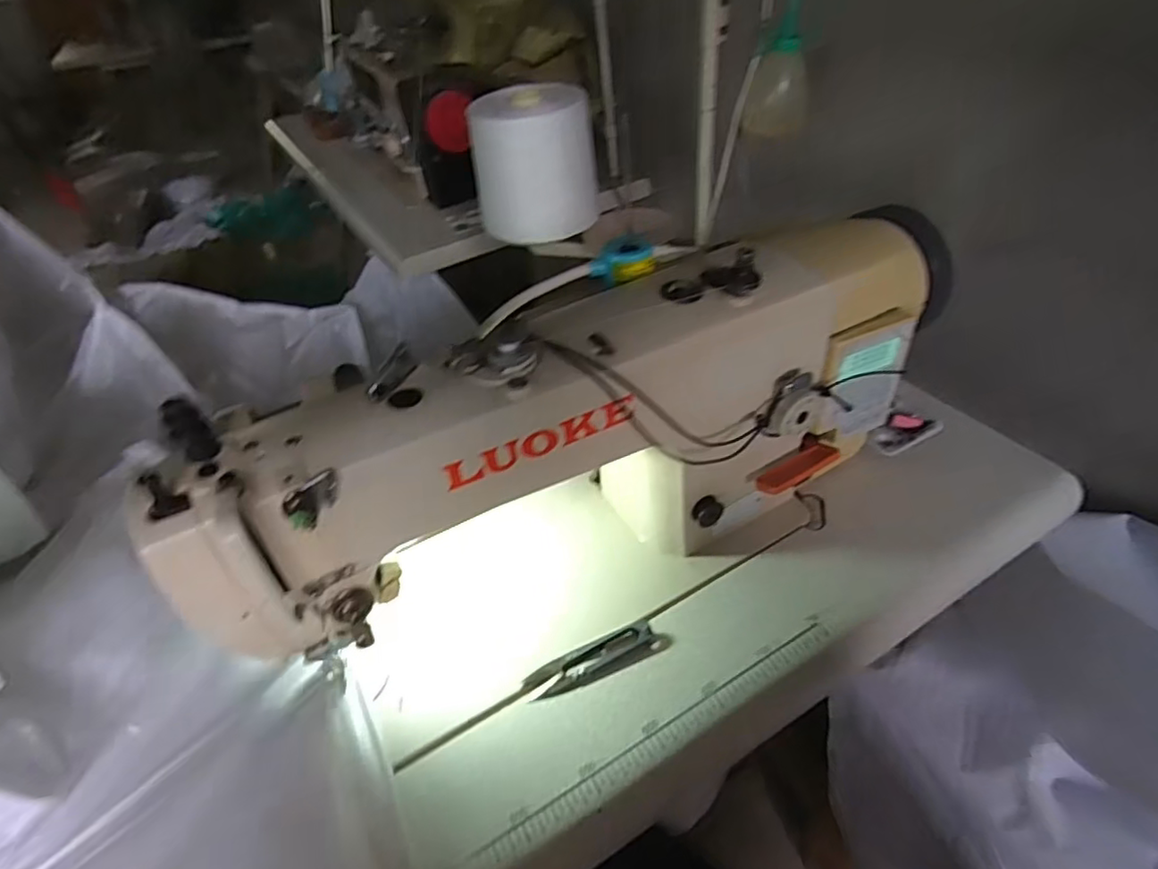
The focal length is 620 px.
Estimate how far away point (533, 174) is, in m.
0.746
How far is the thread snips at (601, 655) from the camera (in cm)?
45.6
